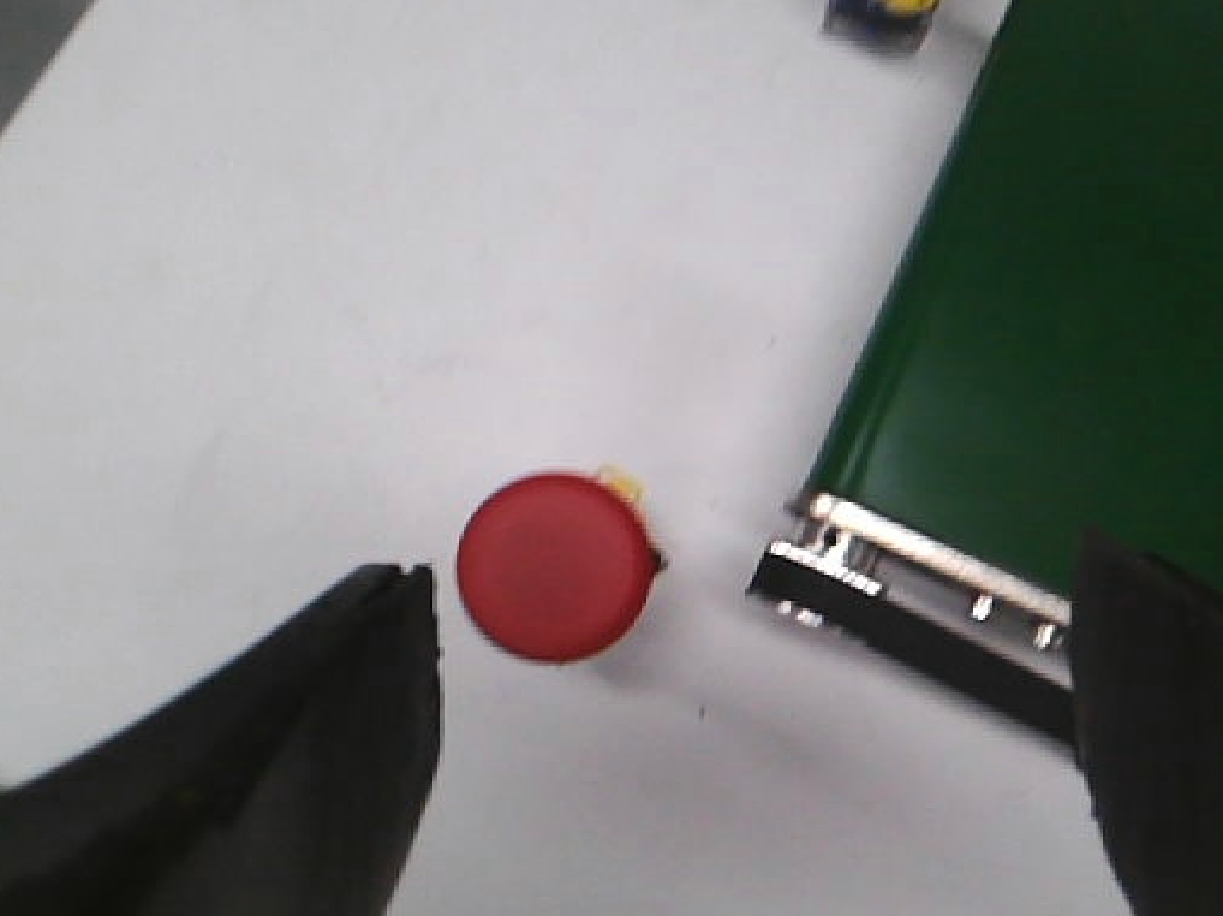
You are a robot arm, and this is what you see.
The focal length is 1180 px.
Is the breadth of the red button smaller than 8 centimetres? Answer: yes
